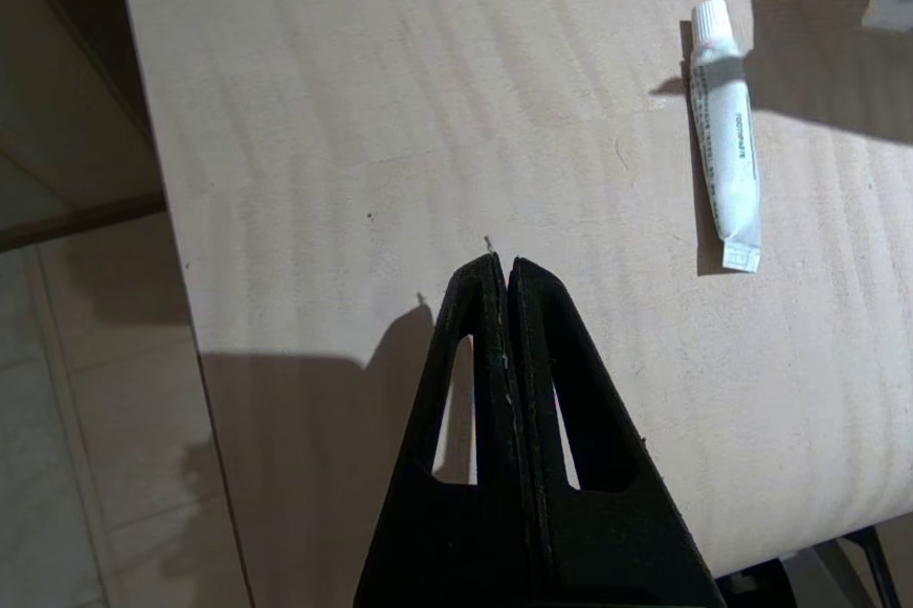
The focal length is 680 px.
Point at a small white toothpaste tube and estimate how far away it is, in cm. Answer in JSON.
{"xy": [725, 140], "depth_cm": 17.8}
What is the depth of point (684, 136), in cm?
18.6
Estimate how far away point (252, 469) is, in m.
0.157
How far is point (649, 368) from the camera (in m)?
0.175
